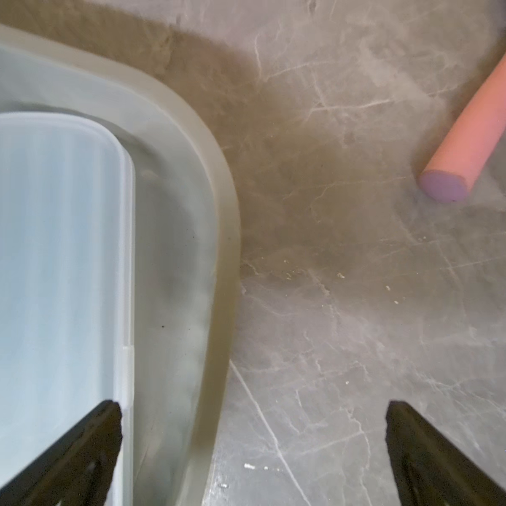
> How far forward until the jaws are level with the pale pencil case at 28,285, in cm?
4.1 cm
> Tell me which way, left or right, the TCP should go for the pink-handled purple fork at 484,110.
Right
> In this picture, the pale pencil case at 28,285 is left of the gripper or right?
Left
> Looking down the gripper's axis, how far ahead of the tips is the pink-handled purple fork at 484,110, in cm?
11.0 cm
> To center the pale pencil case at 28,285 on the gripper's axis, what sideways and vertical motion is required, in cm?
9.6 cm left / 2.1 cm up
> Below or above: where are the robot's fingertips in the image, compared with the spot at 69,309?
Below
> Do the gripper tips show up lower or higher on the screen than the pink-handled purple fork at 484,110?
Lower
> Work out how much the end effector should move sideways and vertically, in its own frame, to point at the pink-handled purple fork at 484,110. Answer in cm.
12.7 cm right / 8.4 cm up
